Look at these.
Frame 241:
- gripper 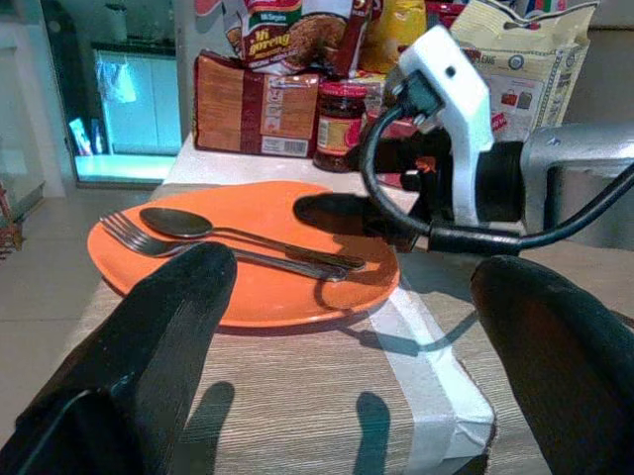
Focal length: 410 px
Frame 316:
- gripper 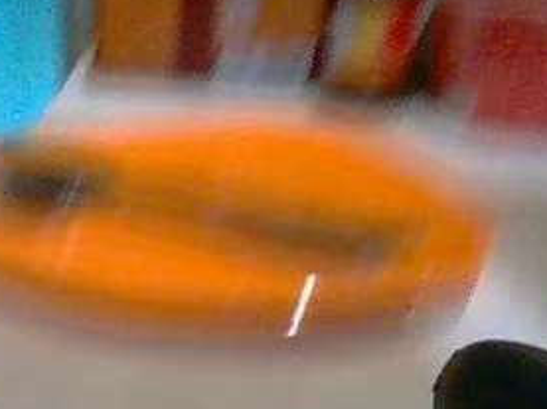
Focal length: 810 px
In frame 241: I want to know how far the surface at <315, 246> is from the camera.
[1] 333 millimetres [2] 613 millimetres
1

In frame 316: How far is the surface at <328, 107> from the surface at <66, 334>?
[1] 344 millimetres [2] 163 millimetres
1

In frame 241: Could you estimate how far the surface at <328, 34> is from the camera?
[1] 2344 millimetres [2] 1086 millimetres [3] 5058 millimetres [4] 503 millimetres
4

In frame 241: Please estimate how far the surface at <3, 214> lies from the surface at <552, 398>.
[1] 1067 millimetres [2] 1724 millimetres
2

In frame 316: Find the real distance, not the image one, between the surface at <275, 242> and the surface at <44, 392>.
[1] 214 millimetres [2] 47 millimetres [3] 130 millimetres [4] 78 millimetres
3

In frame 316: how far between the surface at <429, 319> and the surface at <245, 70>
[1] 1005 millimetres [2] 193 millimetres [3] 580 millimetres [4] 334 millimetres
4

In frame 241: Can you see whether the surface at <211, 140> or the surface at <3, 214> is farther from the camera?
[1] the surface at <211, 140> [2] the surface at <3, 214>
2

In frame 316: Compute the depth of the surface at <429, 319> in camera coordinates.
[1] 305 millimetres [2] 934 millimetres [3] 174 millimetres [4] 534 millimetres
1

